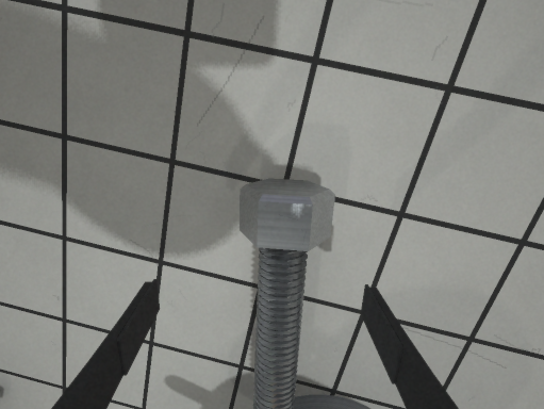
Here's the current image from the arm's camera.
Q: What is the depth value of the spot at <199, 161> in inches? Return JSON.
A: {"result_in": 5.3}
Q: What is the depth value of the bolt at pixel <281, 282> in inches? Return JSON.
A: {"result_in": 4.8}
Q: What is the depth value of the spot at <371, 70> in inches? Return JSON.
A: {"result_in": 4.7}
